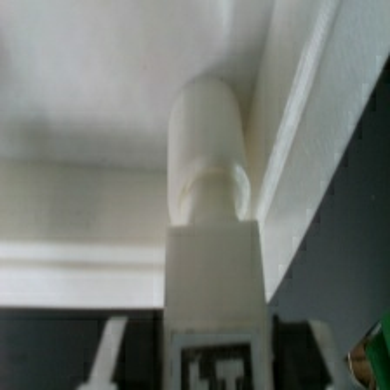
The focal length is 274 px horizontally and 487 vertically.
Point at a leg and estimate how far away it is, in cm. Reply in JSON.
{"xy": [218, 192], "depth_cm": 8.6}
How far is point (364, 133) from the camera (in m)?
0.142
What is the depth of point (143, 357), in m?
0.073
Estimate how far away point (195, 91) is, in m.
0.113
